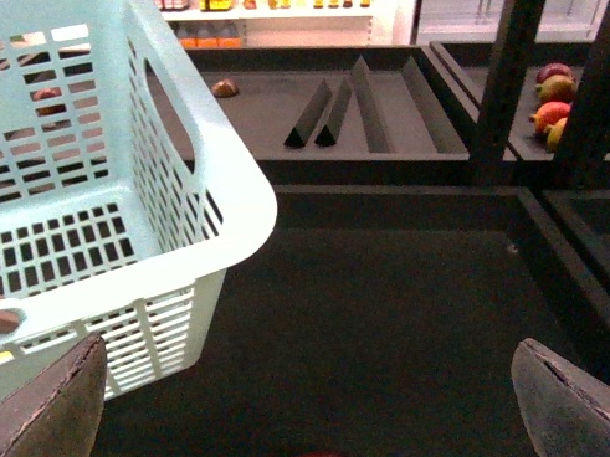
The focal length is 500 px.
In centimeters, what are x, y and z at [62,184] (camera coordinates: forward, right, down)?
(45.0, -22.8, -4.2)

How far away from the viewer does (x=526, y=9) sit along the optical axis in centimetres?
68.6

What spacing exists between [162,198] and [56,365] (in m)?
0.306

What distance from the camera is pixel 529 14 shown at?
0.690 meters

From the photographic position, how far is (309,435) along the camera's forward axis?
47.1 centimetres

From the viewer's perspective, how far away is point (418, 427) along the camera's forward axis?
1.629 ft

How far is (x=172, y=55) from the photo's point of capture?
1.007ft

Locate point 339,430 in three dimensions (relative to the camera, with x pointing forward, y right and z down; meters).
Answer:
(0.482, 0.034, 0.198)

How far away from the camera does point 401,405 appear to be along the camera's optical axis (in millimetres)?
519

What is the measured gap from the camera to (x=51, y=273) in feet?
1.340

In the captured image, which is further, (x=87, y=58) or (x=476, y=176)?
(x=476, y=176)

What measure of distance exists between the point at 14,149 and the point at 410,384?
46.4cm

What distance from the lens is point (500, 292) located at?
27.58 inches

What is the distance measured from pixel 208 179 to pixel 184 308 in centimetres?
7.1

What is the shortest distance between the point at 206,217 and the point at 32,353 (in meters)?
0.119

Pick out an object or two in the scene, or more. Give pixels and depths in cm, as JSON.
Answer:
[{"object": "shelf tray", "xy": [406, 311], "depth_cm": 65.1}, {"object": "pale aqua basket", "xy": [232, 175], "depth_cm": 24.0}]

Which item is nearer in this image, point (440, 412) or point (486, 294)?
point (440, 412)

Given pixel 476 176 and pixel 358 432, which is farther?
pixel 476 176
